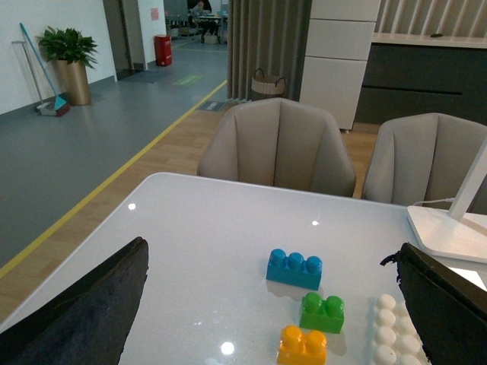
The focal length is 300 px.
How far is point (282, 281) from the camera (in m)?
0.539
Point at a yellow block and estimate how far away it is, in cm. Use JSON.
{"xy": [303, 346], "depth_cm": 39.3}
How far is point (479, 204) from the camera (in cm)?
81.1
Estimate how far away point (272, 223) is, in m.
0.712
